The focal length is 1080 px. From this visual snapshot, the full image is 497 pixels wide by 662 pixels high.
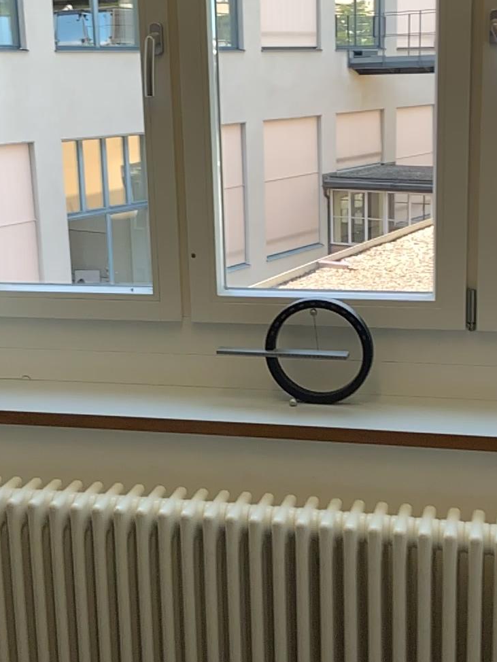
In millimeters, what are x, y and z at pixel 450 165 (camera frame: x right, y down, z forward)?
(398, -326, 2128)

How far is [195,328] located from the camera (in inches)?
94.1

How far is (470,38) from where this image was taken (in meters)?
2.08

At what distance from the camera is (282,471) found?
7.19 feet

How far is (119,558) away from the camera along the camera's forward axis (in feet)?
7.13

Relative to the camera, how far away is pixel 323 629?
2140 mm

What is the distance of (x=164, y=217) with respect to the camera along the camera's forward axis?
228 cm

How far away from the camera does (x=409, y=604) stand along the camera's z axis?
2109mm

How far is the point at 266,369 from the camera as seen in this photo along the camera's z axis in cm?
238

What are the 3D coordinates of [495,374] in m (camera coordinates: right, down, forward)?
(0.52, 0.09, 2.26)

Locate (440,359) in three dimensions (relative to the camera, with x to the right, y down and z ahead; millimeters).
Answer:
(402, 60, 2276)

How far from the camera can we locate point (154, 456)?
2.27 m
